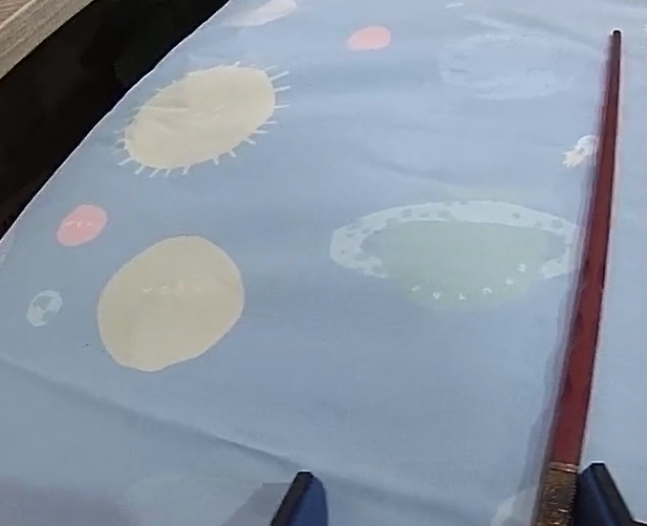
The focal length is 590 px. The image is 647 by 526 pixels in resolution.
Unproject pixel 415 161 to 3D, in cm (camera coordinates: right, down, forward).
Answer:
(2.9, -3.3, 18.7)

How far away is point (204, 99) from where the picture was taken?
235mm

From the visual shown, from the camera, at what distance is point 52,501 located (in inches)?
5.28

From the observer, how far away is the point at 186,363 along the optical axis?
0.153 metres

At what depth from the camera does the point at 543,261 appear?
0.152 m

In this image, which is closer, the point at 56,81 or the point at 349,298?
the point at 349,298

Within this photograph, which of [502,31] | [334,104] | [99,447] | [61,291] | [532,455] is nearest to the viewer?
[532,455]

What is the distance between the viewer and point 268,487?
0.127 meters

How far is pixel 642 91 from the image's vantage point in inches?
7.71

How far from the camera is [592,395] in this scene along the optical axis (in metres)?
0.125

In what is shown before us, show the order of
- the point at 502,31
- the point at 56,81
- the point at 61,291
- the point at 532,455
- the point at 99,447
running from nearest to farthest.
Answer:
the point at 532,455 < the point at 99,447 < the point at 61,291 < the point at 502,31 < the point at 56,81

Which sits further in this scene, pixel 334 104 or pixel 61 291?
pixel 334 104

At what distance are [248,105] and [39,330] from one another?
11.4 cm

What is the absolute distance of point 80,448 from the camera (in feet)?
0.469

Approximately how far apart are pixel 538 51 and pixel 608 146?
0.218ft

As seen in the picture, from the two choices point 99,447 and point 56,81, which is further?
point 56,81

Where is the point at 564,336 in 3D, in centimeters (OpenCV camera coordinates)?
(6.0, 1.8, 13.6)

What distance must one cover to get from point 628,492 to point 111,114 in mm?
243

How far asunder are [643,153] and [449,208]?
7.1cm

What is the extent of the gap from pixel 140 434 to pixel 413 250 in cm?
8.9

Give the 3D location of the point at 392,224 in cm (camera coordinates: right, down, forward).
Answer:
(2.0, -1.1, 17.1)

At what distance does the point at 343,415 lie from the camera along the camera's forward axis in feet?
0.443

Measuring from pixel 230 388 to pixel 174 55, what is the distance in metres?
0.189
